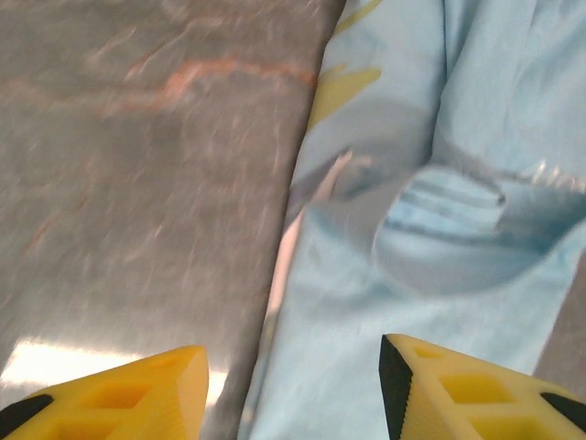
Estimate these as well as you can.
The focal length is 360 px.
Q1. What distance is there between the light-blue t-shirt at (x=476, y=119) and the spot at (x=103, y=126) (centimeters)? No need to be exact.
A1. They're about 18 cm apart.

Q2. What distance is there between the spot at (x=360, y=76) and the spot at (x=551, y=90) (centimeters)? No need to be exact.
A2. They're about 14 cm apart.

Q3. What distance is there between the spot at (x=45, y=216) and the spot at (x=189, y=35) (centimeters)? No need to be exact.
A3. They're about 9 cm apart.

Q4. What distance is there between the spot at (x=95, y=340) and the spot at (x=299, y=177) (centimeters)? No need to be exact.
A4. They're about 12 cm apart.

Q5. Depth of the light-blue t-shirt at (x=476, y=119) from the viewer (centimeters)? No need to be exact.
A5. Around 19 cm.

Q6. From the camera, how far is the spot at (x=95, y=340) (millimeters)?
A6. 156 mm, roughly.

